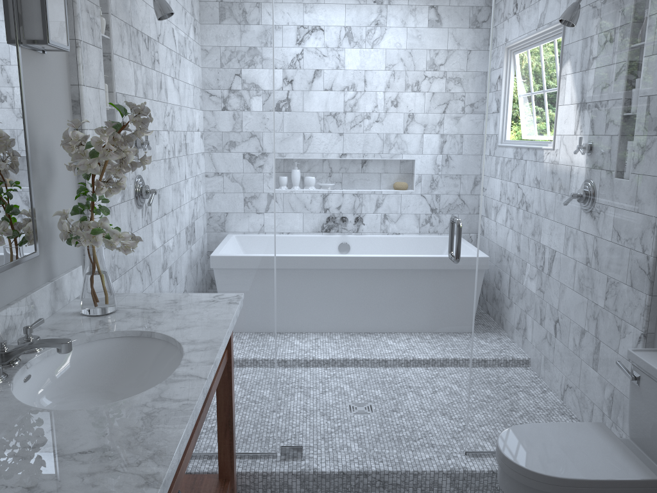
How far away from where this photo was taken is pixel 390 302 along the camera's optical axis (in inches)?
210

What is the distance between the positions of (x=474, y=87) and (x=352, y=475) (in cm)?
541

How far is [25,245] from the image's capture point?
5.72ft

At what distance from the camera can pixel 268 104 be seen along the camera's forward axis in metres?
6.62

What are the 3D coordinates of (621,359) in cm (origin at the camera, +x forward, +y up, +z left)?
(459, -91, -236)

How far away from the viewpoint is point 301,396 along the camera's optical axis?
453 cm

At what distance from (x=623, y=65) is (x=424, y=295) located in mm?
2833

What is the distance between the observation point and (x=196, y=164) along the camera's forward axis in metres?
6.27

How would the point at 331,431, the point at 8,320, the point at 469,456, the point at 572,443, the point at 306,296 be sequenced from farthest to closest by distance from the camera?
1. the point at 306,296
2. the point at 331,431
3. the point at 469,456
4. the point at 572,443
5. the point at 8,320

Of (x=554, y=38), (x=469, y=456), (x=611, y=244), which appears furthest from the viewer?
(x=554, y=38)

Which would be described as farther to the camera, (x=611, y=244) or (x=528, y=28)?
(x=528, y=28)

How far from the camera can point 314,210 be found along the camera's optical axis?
6259mm

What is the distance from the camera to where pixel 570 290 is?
16.2ft

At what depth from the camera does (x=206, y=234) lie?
639cm

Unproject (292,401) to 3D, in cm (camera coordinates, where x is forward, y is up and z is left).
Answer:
(448, -122, 28)

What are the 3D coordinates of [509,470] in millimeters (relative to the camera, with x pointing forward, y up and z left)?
(1850, -729, -589)

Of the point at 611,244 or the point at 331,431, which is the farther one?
the point at 611,244

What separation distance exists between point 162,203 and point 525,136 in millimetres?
3914

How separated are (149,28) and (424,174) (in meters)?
3.29

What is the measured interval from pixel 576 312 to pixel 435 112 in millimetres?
2865

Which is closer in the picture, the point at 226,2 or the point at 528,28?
the point at 528,28

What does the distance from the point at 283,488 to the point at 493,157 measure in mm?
4849

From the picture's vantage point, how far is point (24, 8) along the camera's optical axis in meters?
1.73
